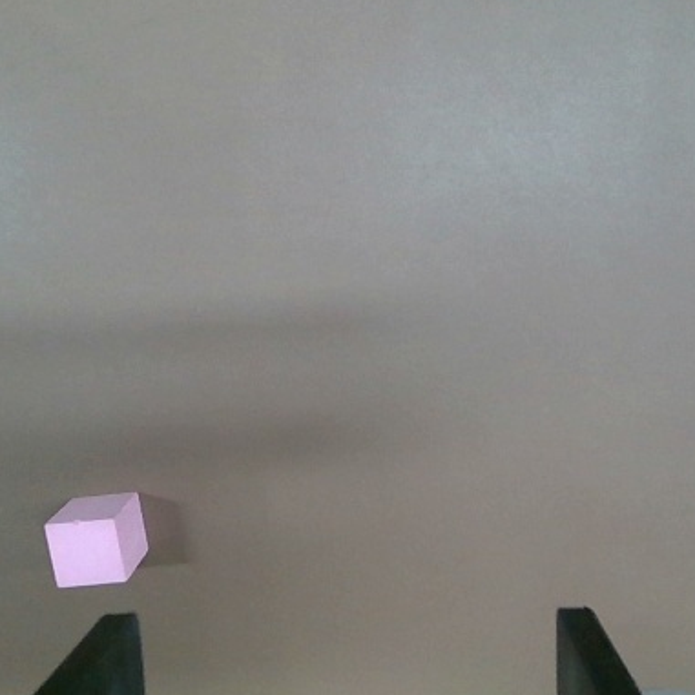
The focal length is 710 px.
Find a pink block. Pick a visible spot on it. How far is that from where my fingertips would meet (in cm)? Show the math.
Where the fingertips would meet: pixel (352, 619), depth: about 16.4 cm
Pink block: pixel (95, 537), depth: about 59.0 cm
Ahead = object depth - fingertip depth = 59.0 - 16.4 = 42.6 cm
Right of the fingertips: about -24.3 cm
Down from the fingertips: about 8.7 cm
Straight-line distance = sqrt(ahead^2 + right^2 + down^2) = sqrt(42.6^2 + (-24.3)^2 + 8.7^2) = 49.8 cm
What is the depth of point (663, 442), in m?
0.64
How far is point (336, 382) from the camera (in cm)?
62.9
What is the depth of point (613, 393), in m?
0.63
